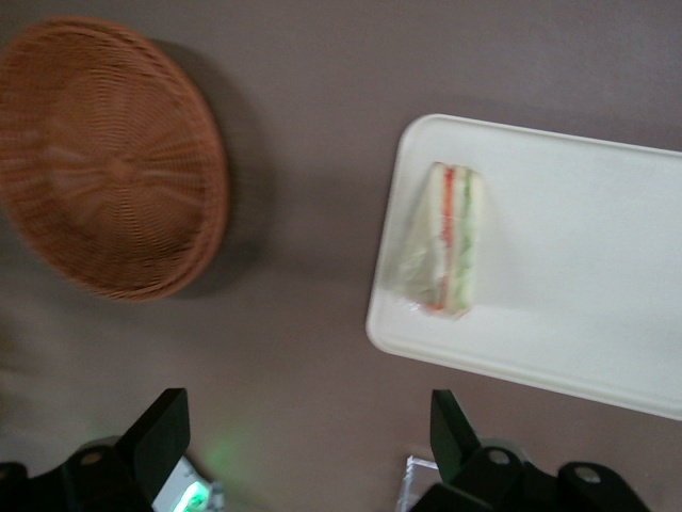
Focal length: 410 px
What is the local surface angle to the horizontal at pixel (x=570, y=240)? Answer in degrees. 0
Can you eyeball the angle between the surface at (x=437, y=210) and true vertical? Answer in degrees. 88
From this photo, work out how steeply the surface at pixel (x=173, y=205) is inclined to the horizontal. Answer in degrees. 3
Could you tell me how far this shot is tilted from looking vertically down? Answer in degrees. 23
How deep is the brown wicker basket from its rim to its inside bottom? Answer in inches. 1.8
